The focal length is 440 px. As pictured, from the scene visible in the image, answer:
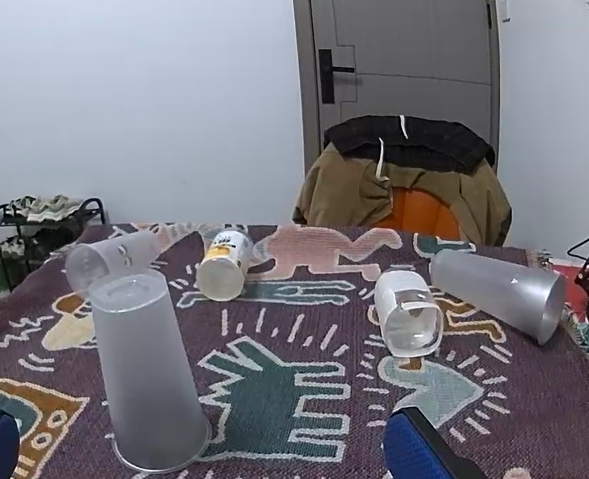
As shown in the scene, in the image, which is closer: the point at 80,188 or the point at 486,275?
the point at 486,275

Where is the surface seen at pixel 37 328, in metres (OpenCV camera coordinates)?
(-0.329, 0.112, 0.482)

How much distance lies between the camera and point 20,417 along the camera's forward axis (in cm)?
33.1

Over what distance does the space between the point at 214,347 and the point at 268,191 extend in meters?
1.553

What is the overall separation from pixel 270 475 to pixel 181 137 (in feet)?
5.938

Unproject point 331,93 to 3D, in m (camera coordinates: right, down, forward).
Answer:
(0.177, -0.620, 1.792)

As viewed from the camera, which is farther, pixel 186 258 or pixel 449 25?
pixel 449 25

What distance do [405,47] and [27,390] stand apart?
5.940 feet

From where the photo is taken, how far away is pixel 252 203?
200.5 cm

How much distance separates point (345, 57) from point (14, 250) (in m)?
1.894

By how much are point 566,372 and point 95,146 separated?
2093 millimetres

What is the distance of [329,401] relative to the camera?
382mm

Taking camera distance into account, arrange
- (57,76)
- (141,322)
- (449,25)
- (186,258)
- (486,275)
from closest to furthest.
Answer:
(141,322) → (486,275) → (186,258) → (449,25) → (57,76)

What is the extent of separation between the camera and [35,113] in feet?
6.220

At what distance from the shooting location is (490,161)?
1.160 meters

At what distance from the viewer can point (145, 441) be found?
0.944ft

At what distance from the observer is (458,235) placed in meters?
1.129

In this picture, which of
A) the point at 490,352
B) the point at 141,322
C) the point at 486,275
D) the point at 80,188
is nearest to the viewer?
the point at 141,322

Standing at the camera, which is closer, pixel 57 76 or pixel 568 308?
pixel 568 308

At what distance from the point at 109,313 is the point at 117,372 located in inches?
1.86

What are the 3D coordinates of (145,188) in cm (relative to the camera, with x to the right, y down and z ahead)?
(-70.8, -25.7, 201.1)

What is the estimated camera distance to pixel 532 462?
293 millimetres

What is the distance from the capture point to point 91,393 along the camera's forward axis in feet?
1.233
